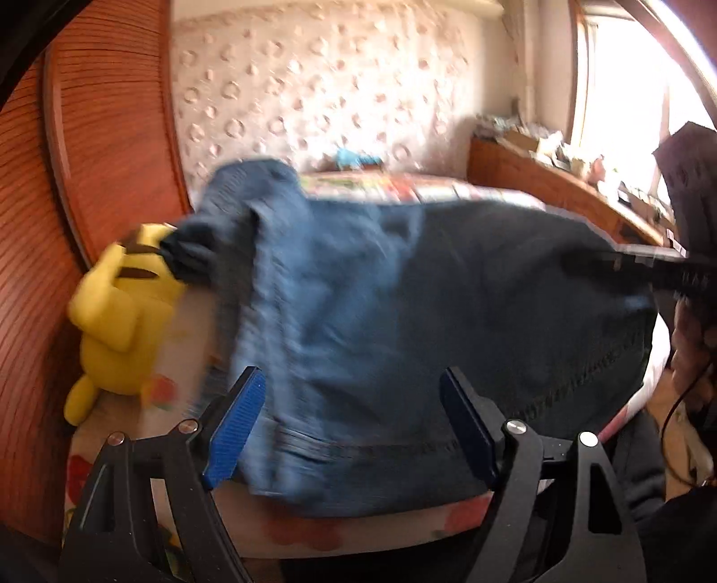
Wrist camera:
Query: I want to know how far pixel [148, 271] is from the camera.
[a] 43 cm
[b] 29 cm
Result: [a] 43 cm
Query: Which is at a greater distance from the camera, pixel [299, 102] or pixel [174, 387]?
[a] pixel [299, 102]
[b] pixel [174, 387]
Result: [a] pixel [299, 102]
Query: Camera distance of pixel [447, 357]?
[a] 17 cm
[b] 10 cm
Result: [a] 17 cm
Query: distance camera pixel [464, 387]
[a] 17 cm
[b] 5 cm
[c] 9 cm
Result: [c] 9 cm
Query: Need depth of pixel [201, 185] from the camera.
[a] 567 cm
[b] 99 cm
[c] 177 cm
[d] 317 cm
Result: [c] 177 cm
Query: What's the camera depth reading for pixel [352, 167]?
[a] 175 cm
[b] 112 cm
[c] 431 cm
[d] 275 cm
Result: [a] 175 cm
